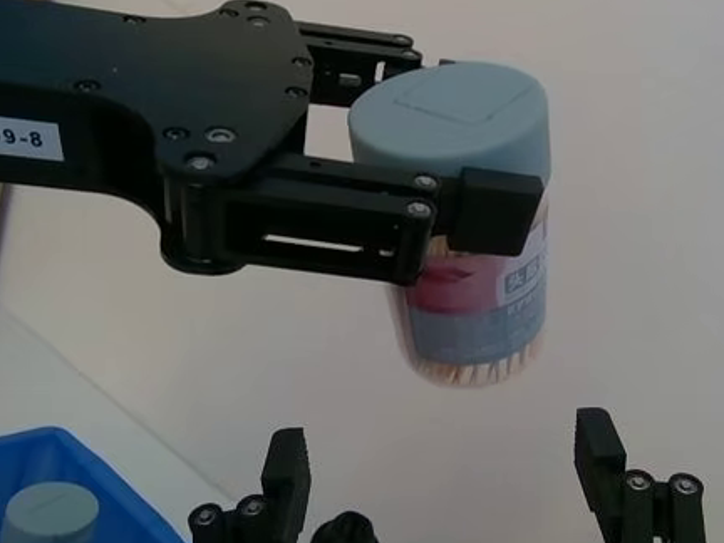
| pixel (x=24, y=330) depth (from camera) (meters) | 0.76 |
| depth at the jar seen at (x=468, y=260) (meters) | 0.16 |
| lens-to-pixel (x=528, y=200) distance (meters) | 0.14 |
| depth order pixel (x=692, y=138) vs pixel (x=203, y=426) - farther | pixel (x=203, y=426) |
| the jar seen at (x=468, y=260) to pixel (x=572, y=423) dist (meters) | 0.30 |
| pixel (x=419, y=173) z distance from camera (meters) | 0.14 |
